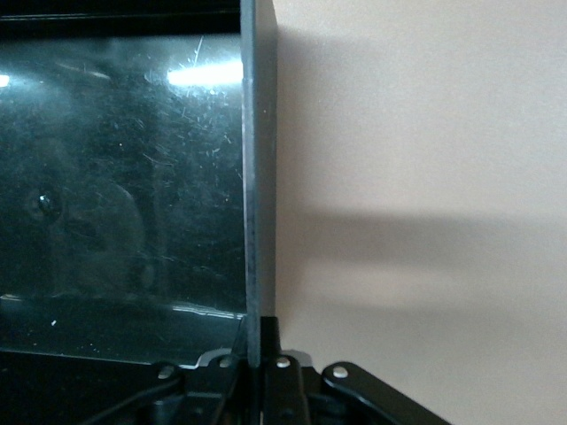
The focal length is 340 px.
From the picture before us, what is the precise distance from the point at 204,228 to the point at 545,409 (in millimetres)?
247

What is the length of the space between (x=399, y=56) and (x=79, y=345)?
0.286 metres

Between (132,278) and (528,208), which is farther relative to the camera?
(132,278)

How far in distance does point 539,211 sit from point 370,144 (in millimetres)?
105

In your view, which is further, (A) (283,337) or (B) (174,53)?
(A) (283,337)

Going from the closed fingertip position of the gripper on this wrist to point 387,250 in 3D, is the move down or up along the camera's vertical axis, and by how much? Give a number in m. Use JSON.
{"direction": "up", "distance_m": 0.037}

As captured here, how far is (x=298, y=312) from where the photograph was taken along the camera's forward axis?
0.228 metres

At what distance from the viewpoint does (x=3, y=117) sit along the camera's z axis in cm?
21.8

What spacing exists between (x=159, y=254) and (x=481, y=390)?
22.9 cm

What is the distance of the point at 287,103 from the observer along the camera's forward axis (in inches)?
8.15

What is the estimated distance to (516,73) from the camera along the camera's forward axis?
18.8 cm

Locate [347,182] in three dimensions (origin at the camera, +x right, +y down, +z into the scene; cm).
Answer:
(3.8, -1.9, 21.0)

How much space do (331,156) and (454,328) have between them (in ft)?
0.442

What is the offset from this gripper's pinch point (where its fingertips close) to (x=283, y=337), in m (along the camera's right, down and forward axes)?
(0.010, 0.025, 0.070)

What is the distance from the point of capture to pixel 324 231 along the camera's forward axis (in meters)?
0.217

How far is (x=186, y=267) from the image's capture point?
0.228 metres

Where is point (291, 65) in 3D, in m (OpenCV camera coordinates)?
(0.003, -0.088, 0.203)

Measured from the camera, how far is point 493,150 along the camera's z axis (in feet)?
0.644

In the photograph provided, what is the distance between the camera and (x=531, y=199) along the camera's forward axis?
198 mm

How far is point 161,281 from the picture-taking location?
9.11 inches

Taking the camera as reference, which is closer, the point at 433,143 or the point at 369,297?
the point at 433,143

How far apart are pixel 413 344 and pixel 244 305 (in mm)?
114

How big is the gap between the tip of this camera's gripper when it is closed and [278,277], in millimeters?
65

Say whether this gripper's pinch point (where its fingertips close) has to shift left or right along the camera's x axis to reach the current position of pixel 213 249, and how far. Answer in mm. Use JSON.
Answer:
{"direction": "left", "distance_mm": 36}

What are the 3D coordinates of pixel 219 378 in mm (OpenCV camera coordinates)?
(-21, 52, 108)
